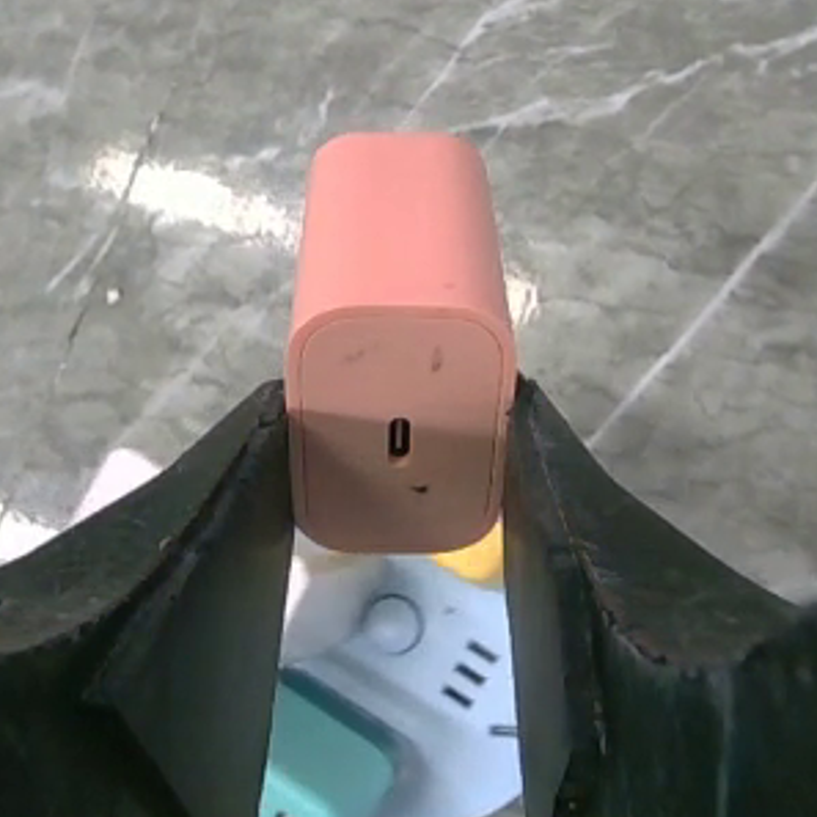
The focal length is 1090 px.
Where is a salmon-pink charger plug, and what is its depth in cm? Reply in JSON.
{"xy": [400, 350], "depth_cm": 12.7}
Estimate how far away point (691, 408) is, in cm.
29.5
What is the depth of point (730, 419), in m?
0.293
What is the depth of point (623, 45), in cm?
31.8
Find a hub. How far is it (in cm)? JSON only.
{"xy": [430, 667], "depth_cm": 24.9}
